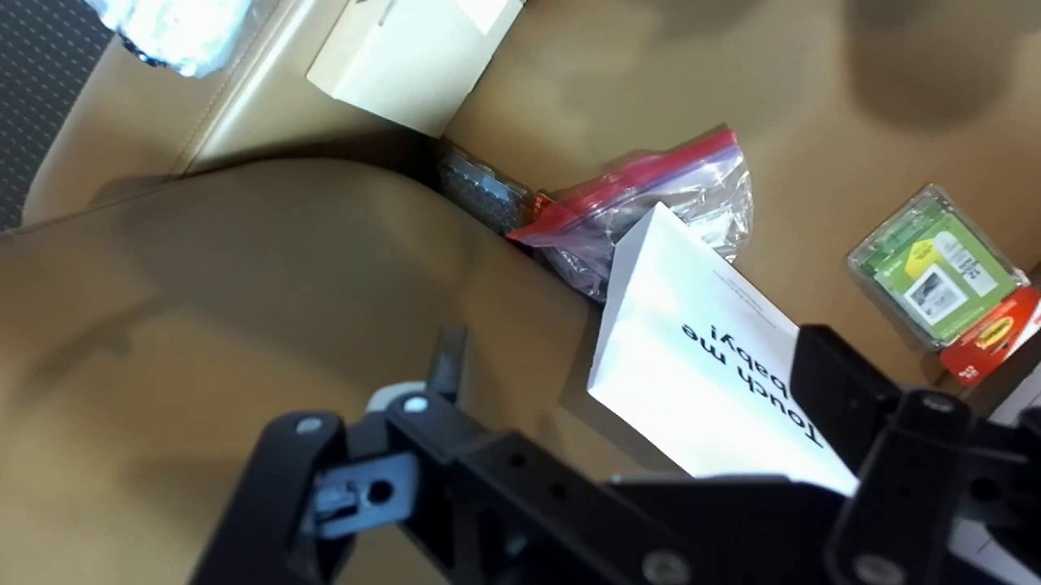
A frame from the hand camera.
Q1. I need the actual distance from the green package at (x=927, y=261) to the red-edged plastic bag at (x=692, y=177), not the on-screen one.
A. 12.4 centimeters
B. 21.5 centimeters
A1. B

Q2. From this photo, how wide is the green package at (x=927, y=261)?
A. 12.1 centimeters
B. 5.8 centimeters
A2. A

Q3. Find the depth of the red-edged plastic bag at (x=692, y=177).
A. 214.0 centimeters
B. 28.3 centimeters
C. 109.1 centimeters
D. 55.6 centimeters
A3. D

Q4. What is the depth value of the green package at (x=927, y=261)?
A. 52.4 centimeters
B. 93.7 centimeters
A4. A

